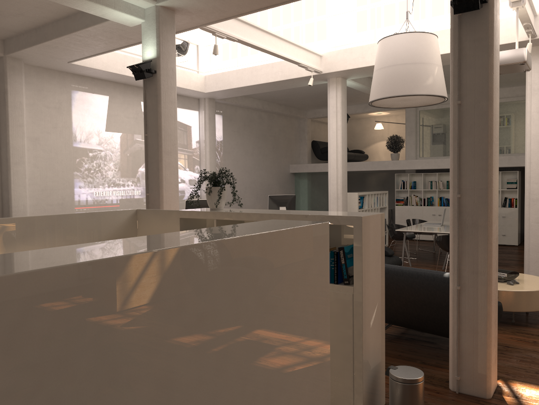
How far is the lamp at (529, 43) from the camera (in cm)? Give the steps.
Opposite edges: (530, 34), (529, 52)
True size ≈ 35.2 cm
Apparent size = √((530 − 529)² + (52 − 34)²) = 18 px
Focal length ≈ 470 px
Distance from the camera = focal length × true size ÷ apparent size = 470 × 35.2 ÷ 18 = 919.1 cm
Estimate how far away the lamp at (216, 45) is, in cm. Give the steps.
Opposite edges: (215, 34), (215, 55)
True size ≈ 40.3 cm
Apparent size = 55 − 34 = 21 px
Distance from the camera = focal length × true size ÷ apparent size = 470 × 40.3 ÷ 21 = 902.0 cm
